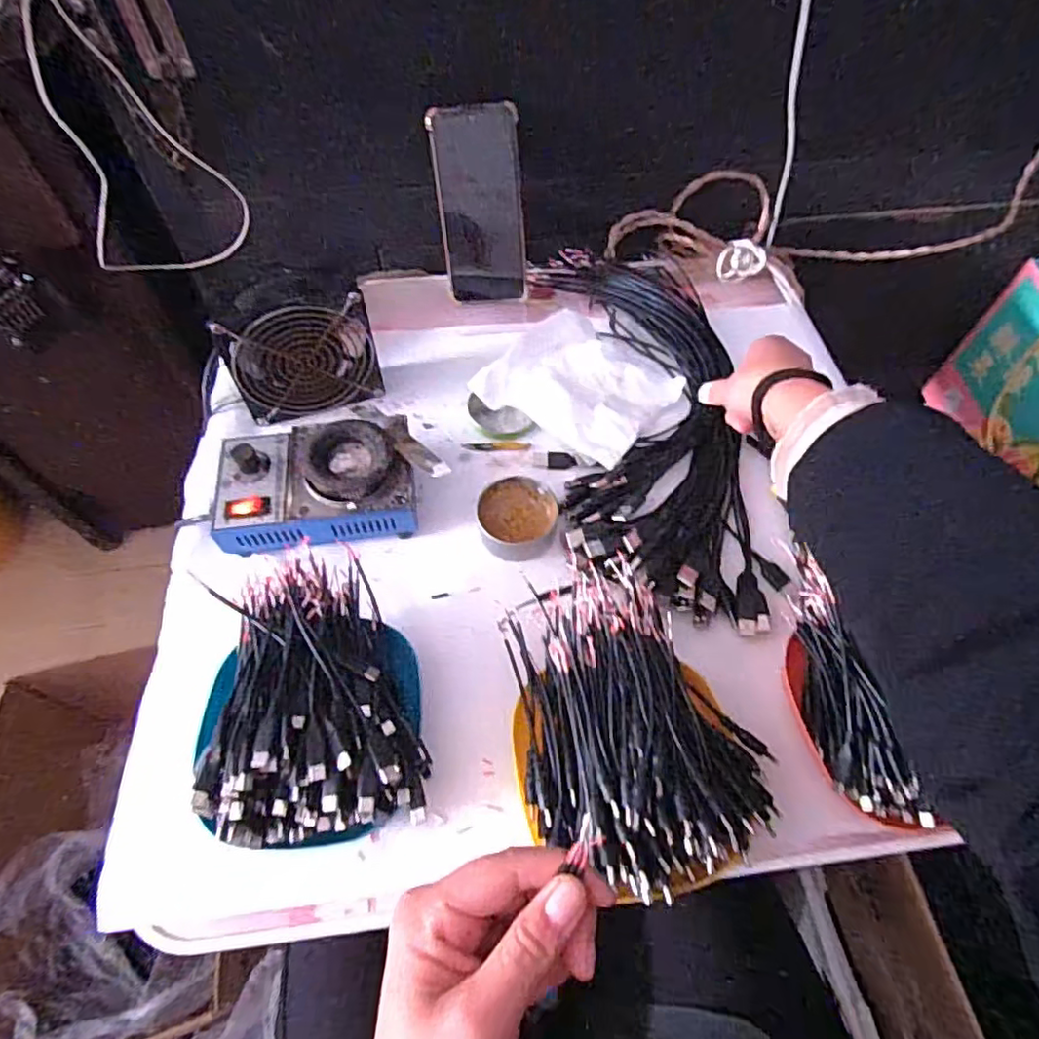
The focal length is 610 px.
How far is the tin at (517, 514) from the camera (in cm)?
49.3
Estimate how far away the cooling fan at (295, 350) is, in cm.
51.6
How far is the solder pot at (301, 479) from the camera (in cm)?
48.9
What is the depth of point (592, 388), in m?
0.550
